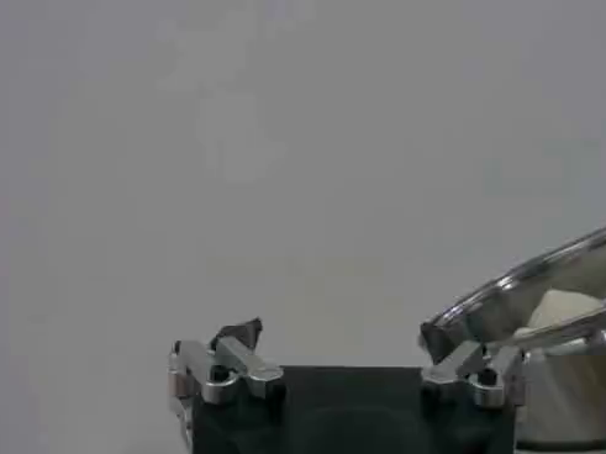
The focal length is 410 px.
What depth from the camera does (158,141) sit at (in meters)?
0.662

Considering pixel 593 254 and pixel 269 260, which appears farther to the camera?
pixel 269 260

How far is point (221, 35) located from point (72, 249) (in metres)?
0.418

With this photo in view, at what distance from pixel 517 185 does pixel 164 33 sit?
2.060 feet

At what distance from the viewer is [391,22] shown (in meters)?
0.657

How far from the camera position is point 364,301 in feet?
2.137

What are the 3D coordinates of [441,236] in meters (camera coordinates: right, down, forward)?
(0.226, 0.015, 0.654)

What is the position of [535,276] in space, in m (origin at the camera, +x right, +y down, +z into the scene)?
(0.248, 0.053, 0.421)

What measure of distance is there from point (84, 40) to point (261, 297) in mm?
502

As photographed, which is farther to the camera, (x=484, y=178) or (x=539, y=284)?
(x=484, y=178)

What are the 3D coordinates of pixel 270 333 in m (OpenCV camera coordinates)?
(-0.050, 0.170, 0.652)

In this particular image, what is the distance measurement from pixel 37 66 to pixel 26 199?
21.4 cm

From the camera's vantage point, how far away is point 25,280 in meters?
0.662

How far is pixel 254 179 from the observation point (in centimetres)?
65.7

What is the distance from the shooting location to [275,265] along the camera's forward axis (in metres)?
0.654

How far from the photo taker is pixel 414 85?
25.83 inches

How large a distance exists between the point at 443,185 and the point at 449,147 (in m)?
0.064

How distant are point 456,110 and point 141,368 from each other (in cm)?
65.5

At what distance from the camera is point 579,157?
2.165 feet

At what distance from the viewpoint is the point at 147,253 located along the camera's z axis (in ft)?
2.160

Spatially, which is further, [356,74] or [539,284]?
[356,74]
